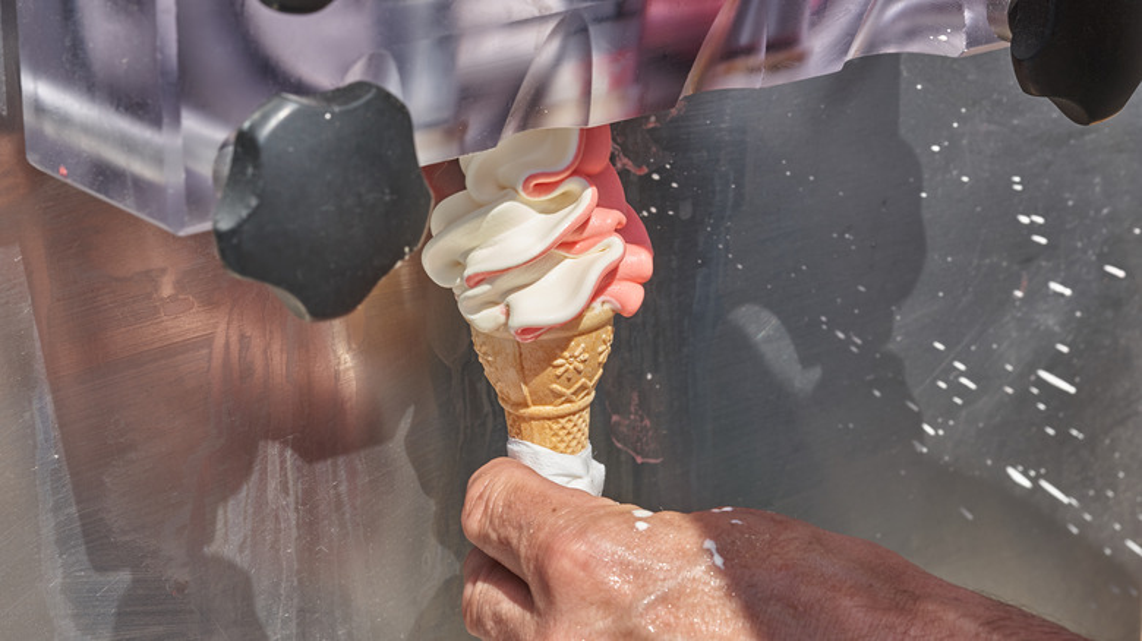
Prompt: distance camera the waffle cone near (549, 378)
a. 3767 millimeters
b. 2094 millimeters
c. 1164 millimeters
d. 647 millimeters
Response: d

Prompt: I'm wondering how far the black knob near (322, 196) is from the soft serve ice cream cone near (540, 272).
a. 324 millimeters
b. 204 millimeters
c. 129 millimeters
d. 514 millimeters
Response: c

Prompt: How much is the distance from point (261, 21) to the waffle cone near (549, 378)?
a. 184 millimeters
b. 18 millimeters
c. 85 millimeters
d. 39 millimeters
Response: a

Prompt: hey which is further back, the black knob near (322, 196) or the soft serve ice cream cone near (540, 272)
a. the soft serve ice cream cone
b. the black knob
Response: a

